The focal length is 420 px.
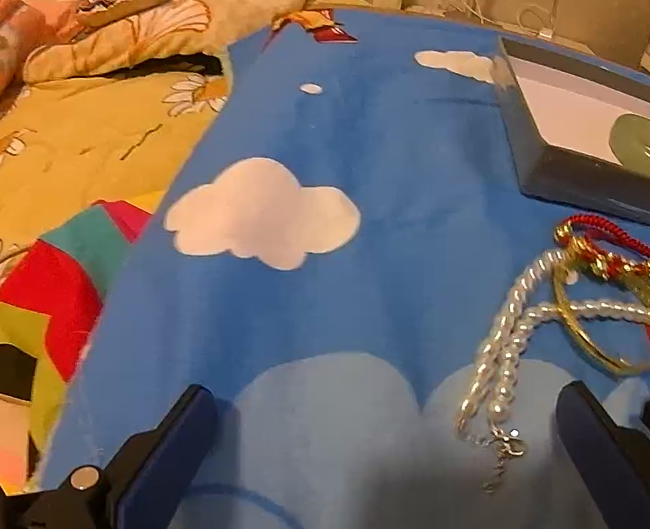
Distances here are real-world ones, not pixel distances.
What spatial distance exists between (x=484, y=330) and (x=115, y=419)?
0.133m

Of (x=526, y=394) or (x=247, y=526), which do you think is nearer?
(x=247, y=526)

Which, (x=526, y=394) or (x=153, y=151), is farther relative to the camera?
(x=153, y=151)

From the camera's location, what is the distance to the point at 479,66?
298 millimetres

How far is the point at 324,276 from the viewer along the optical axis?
0.159 meters

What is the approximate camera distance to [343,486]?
110mm

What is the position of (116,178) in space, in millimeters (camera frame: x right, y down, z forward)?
(-249, -100, 450)

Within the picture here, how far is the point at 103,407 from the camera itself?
125 mm

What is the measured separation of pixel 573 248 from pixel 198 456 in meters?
0.170

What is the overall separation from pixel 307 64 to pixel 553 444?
27.0 cm

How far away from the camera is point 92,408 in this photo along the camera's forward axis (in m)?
0.125

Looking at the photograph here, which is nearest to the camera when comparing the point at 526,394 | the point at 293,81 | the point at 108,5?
the point at 526,394

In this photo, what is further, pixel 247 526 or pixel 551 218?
pixel 551 218

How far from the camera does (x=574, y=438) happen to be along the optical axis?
0.306 ft

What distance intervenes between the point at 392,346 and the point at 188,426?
0.073 metres

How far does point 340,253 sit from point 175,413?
9.2cm

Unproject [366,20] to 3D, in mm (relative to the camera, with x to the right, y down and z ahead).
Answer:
(32, -231, 351)

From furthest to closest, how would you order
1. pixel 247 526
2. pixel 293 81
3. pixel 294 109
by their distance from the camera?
pixel 293 81
pixel 294 109
pixel 247 526

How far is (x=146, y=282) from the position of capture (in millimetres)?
155

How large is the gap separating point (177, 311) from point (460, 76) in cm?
26.0

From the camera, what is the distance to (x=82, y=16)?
659mm

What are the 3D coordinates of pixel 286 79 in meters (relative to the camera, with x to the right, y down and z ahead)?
(-0.028, -0.119, 0.255)

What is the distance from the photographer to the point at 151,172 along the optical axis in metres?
0.454
